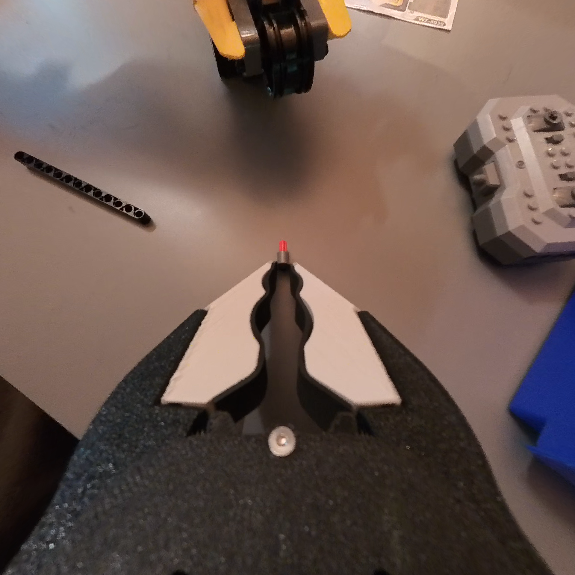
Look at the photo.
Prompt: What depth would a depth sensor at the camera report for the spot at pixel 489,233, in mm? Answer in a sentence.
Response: From the look of it, the spot at pixel 489,233 is 146 mm from the camera.

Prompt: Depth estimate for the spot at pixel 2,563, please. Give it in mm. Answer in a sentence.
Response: The spot at pixel 2,563 appears at a camera distance of 122 mm.

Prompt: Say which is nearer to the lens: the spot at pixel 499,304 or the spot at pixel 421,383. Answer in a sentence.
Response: Comparing the spot at pixel 499,304 and the spot at pixel 421,383, the smaller distance from the camera belongs to the spot at pixel 421,383.

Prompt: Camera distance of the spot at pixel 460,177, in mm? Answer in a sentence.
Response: Relative to the camera, the spot at pixel 460,177 sits at a depth of 175 mm.

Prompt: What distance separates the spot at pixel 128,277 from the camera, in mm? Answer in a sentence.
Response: The z-distance from the camera to the spot at pixel 128,277 is 155 mm.

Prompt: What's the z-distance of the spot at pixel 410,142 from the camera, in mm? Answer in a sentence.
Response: In this image, the depth of the spot at pixel 410,142 is roughly 181 mm.

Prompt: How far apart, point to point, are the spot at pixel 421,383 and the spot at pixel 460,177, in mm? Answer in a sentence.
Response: As the crow flies, the spot at pixel 421,383 to the spot at pixel 460,177 is 174 mm.

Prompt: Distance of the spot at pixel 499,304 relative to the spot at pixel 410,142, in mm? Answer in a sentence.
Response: The distance separating the spot at pixel 410,142 and the spot at pixel 499,304 is roughly 130 mm.

